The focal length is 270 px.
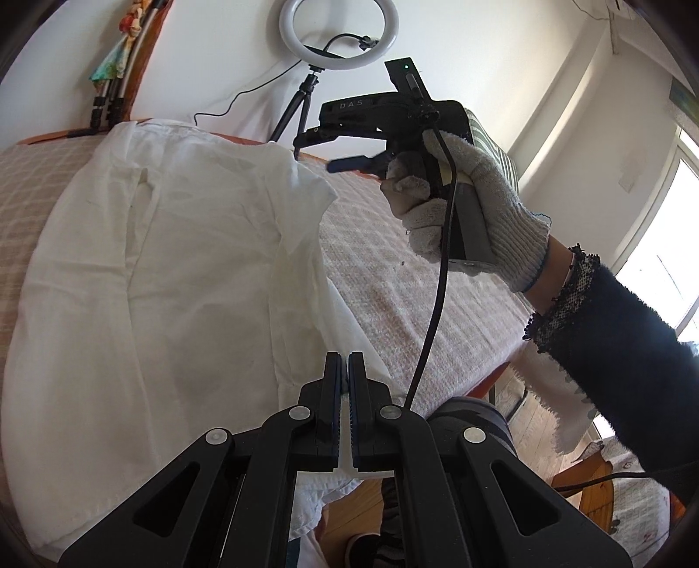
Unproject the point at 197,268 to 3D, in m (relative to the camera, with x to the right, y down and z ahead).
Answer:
(-0.111, -0.016, 0.180)

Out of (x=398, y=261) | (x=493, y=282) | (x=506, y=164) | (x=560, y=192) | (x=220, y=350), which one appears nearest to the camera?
(x=220, y=350)

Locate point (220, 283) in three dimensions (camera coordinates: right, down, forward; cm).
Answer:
(-9.1, -0.4, 18.2)

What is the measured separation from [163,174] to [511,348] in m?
0.573

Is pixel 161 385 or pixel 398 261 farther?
pixel 398 261

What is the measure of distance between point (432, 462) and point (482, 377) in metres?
0.286

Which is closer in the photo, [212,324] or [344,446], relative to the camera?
[344,446]

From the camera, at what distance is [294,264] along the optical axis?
0.215 metres

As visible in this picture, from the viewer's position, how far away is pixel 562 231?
3.340ft

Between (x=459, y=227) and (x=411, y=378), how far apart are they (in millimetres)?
129

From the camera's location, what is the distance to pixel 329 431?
70 mm

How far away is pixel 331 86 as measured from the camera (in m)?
0.506

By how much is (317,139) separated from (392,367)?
0.217 meters

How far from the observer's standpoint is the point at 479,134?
71.5 centimetres

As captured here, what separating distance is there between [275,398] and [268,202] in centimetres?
21.7

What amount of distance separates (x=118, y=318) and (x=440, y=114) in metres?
0.256

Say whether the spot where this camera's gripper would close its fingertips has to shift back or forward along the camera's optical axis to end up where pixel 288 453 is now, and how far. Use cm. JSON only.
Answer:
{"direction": "back", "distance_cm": 7.2}

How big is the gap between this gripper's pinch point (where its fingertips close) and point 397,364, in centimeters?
10.4

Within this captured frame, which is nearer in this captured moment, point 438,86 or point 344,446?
point 344,446

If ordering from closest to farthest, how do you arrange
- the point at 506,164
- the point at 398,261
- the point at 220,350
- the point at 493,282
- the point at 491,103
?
1. the point at 220,350
2. the point at 398,261
3. the point at 493,282
4. the point at 491,103
5. the point at 506,164

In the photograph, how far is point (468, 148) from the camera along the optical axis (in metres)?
0.157

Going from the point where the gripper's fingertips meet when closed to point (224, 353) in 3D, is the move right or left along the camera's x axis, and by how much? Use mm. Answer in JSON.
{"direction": "left", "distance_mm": 72}

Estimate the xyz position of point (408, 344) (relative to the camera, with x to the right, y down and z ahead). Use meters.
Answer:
(0.061, 0.052, 0.244)

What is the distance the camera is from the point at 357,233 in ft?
1.223

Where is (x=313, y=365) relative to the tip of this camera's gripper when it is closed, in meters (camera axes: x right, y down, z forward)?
(-0.018, 0.012, 0.028)

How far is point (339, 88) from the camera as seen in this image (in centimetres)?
51.6

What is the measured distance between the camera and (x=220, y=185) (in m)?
0.279
